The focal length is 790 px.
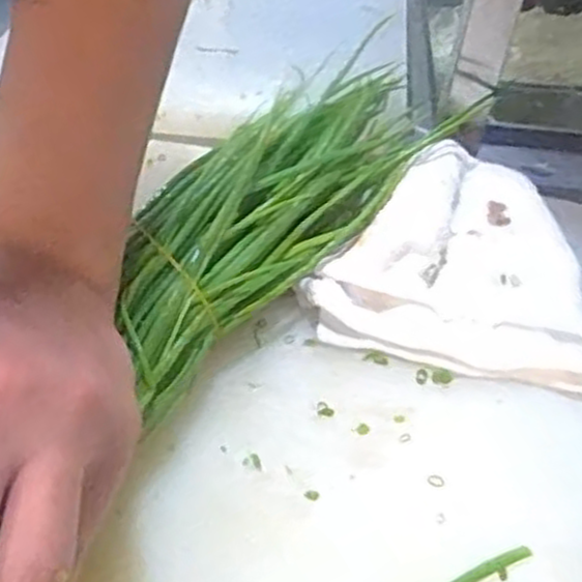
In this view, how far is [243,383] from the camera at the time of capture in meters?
0.327

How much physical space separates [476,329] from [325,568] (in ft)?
0.434

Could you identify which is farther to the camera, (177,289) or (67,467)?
(177,289)

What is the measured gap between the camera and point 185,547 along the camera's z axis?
0.270 metres

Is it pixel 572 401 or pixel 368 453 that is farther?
pixel 572 401

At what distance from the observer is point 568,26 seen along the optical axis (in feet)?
2.768

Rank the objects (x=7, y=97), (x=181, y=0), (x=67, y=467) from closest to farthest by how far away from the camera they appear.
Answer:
(x=67, y=467) → (x=7, y=97) → (x=181, y=0)

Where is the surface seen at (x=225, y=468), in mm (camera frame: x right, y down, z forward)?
(-26, 66, 296)

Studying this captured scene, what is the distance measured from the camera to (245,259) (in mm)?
334

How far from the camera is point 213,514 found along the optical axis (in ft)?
0.920

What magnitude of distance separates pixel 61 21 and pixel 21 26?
0.051 feet

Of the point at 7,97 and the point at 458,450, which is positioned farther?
the point at 458,450

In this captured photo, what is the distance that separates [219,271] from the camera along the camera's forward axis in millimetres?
323

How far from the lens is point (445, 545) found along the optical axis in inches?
11.24

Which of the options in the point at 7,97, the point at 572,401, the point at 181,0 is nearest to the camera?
the point at 7,97

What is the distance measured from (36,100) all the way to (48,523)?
0.161m

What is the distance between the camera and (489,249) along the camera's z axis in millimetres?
395

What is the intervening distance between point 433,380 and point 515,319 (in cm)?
4.8

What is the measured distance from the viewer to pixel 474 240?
39.7 centimetres

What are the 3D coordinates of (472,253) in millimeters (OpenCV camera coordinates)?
(83, -18, 392)

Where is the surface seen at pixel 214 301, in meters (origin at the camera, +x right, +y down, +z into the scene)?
(-0.032, 0.004, 0.316)

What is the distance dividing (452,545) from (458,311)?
10.9 cm

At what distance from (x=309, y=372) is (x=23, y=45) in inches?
6.88
